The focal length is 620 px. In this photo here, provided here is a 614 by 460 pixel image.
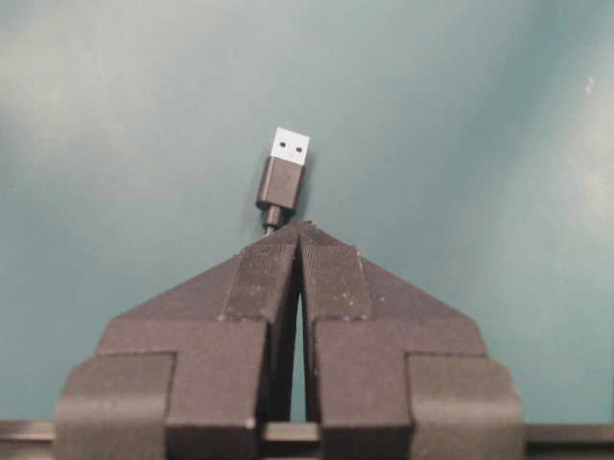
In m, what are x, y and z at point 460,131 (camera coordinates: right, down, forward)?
(0.053, -0.036, 0.210)

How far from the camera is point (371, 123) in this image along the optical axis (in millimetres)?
205

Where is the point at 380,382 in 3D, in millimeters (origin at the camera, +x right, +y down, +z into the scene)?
(9, 17, 74)

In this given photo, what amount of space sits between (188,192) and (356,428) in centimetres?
13.5

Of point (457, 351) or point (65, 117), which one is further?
point (65, 117)

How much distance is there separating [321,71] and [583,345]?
0.411 feet

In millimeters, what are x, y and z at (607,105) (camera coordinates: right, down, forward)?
(107, -46, 219)

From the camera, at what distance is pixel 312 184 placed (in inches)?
7.82

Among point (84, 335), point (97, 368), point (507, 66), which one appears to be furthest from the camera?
point (507, 66)

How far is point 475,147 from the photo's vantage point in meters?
0.21

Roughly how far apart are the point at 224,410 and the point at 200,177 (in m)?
0.13

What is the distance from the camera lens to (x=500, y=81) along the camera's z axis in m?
0.21

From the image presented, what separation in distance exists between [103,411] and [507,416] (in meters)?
0.04

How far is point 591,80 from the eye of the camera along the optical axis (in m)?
0.22

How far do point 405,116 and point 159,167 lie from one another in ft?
0.27

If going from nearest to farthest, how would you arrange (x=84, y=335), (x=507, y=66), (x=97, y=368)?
1. (x=97, y=368)
2. (x=84, y=335)
3. (x=507, y=66)

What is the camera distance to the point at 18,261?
0.18 m

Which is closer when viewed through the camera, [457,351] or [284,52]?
[457,351]

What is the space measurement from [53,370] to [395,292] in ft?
0.39

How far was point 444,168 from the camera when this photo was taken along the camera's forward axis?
20.8 centimetres

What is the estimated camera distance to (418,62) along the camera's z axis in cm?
21.0

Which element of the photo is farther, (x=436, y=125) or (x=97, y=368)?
(x=436, y=125)

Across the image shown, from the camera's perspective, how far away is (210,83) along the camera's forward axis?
0.648 feet
